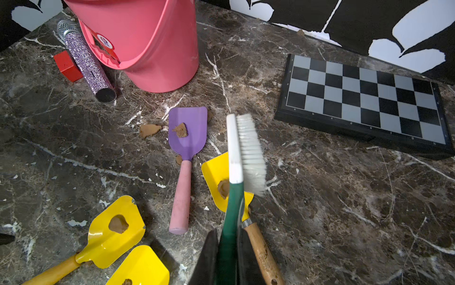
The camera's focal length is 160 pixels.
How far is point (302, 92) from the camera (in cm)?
30.2
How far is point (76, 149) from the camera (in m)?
0.297
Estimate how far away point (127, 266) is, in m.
0.217
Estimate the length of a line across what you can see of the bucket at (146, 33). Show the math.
Physical size ≈ 18.5 cm
Edge pixels: (89, 46), (197, 46)
Size in the image = 197 - 89 = 108 px
